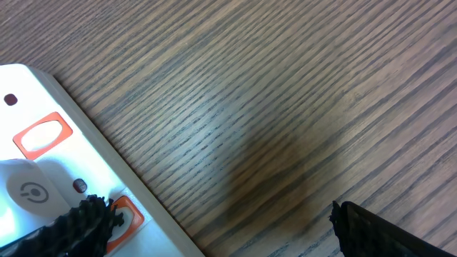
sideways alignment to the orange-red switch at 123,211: left by 0.05 m
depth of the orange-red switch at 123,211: 0.11 m
